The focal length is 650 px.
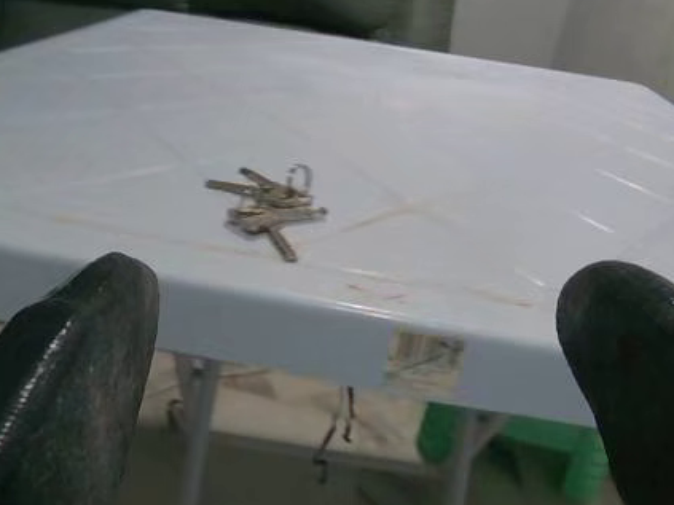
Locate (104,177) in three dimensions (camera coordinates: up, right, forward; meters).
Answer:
(0.042, -0.131, 0.357)

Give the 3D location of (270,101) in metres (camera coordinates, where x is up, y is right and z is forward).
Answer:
(0.131, -0.059, 0.562)

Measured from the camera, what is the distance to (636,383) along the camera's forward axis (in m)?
0.083

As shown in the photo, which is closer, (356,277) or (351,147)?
(356,277)

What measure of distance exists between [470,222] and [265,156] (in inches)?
5.53

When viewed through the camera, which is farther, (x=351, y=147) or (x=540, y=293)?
(x=351, y=147)

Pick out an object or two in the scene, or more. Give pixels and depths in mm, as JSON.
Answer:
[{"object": "keys", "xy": [266, 206], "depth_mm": 355}]

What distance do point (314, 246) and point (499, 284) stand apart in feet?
0.301

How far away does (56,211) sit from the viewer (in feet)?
1.030

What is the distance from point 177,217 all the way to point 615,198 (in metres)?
0.314

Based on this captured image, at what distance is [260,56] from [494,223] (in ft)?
1.412

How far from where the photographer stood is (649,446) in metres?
0.080

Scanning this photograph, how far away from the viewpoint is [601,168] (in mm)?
531

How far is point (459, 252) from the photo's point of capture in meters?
0.342

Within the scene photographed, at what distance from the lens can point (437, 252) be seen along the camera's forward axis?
0.338m

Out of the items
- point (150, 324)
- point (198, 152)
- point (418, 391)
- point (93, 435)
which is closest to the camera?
point (93, 435)

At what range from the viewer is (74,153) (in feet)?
1.251

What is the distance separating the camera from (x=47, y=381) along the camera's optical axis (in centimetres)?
6.3
